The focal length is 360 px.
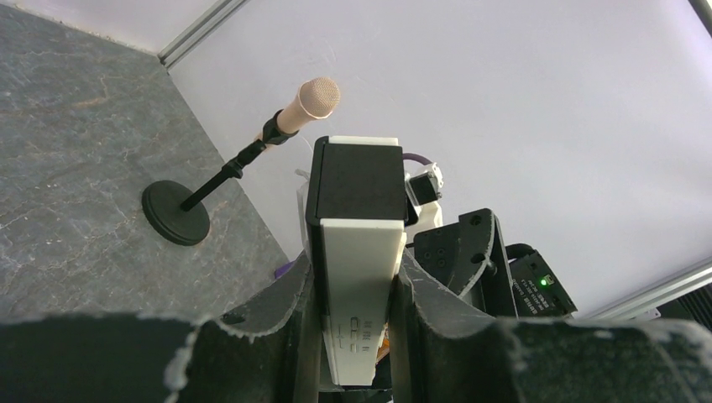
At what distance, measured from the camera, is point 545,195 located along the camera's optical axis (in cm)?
76.2

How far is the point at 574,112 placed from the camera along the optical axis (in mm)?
730

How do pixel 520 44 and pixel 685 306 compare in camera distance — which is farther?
pixel 685 306

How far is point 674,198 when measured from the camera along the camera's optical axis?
721 millimetres

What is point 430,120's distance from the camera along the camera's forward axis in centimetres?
78.3

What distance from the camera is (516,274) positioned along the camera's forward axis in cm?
28.6

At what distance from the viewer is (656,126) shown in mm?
708

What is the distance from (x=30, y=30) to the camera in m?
0.523

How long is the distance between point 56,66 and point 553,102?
2.848 ft

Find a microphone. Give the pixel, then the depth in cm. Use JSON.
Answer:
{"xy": [312, 99], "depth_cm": 43.2}

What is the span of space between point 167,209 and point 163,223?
0.100 ft

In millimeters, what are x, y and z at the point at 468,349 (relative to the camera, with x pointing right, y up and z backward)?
(13, -18, -43)

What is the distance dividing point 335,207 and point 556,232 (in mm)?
808

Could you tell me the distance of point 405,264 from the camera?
0.367 ft

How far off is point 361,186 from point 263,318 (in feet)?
0.118

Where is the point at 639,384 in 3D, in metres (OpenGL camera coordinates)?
(0.024, -0.016, -0.031)

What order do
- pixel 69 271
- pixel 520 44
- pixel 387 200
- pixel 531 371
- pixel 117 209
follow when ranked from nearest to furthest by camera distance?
pixel 531 371 → pixel 387 200 → pixel 69 271 → pixel 117 209 → pixel 520 44

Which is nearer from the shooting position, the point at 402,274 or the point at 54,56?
the point at 402,274

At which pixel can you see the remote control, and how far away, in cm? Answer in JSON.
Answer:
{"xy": [359, 277], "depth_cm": 9.8}
